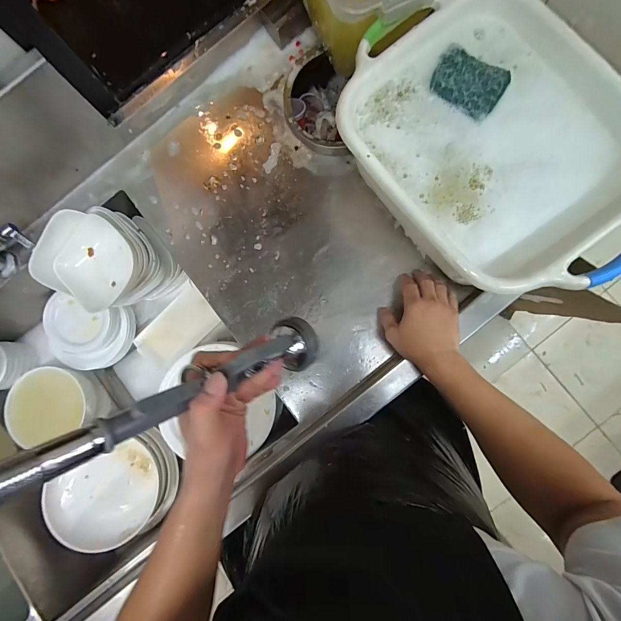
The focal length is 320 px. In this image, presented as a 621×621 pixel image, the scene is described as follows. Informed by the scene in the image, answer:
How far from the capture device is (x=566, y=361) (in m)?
1.278

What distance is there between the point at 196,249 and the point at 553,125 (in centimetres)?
59.0

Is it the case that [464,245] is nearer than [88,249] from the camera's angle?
Yes

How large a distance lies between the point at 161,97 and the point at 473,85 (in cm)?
53.4

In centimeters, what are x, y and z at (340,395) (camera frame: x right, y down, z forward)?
(5.3, 14.9, 56.7)

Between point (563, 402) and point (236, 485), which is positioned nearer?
point (236, 485)

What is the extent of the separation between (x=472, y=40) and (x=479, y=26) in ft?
0.056

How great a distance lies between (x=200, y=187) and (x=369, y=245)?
33.5 cm

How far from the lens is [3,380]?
0.697 metres

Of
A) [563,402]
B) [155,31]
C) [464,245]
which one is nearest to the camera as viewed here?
[464,245]

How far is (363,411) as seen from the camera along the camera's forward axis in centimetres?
51.0

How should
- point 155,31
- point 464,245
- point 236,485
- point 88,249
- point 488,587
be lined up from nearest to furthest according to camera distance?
point 488,587
point 464,245
point 236,485
point 88,249
point 155,31

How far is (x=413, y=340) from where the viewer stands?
0.479 m

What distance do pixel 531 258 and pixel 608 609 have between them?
1.215ft

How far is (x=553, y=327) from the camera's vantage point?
127.2 cm

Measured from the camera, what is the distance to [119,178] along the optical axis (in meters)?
0.628

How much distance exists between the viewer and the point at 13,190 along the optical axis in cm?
58.5

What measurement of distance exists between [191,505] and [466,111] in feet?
1.961

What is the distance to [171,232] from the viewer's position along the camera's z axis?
2.004 ft

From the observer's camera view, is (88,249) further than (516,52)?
Yes

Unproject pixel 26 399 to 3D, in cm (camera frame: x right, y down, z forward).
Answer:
(-62.3, 19.6, 71.3)

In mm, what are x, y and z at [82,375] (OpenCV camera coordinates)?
(-532, 152, 758)

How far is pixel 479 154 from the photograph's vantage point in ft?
1.519
